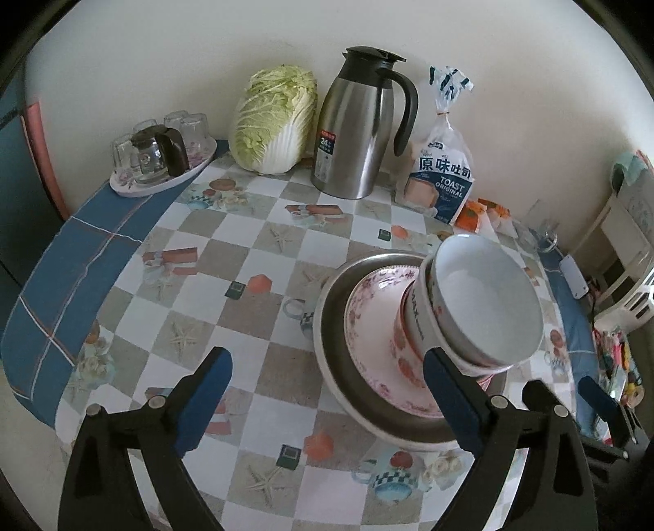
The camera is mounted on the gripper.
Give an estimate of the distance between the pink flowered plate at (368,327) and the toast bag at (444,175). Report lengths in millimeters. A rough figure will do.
301 mm
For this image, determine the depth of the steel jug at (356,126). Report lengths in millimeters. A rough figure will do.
340 mm
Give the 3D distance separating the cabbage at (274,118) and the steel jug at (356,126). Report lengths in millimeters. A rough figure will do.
130 mm
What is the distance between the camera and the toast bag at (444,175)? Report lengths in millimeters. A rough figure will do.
370 mm
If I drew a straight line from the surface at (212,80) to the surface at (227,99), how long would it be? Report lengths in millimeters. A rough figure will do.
66 mm
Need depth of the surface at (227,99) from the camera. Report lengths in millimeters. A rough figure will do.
437 mm
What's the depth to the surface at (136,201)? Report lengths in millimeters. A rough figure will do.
366 mm
